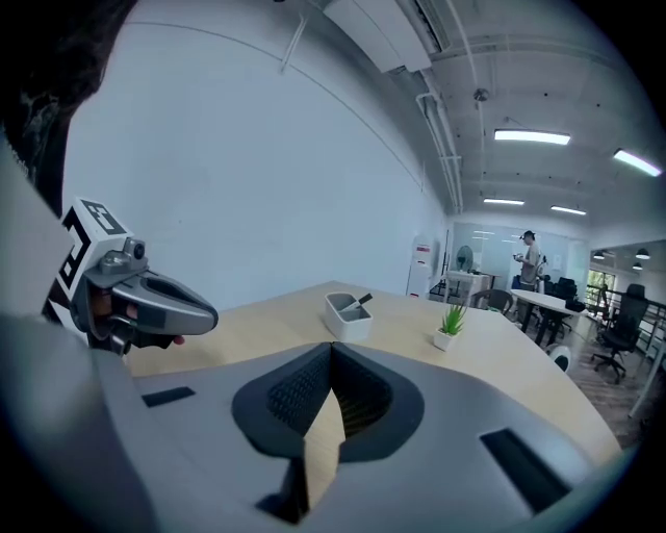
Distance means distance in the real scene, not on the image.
Can you measure the spot at (208,298) to the spot at (438,153)? Tell me briefly.
The distance is about 3544 millimetres.

Now find how far the spot at (466,318) is from the spot at (464,351). Tell me briefly.
Somewhere around 297 millimetres.

Which of the spot at (208,298) and the spot at (464,351) is at the front, depth-wise? Tell me briefly.
The spot at (464,351), by the look of it.

